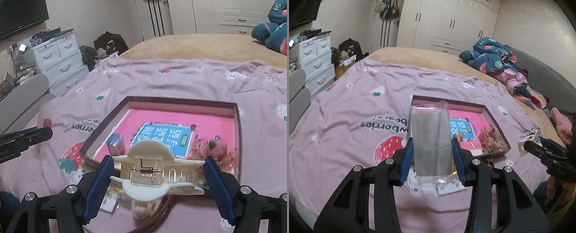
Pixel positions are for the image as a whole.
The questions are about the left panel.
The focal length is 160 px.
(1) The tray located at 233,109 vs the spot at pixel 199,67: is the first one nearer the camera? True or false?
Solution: True
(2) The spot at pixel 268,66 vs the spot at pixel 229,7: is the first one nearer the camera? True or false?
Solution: True
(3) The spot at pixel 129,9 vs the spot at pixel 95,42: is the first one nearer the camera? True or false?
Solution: False
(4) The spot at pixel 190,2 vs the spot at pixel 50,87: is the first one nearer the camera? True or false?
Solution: False
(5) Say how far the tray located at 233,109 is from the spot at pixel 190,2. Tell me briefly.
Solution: Around 2.49 m, point to point.
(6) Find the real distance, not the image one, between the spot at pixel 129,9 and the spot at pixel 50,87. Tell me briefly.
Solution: I get 2.66 m.
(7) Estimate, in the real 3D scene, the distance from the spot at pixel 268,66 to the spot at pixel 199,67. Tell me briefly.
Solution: My estimate is 0.33 m.
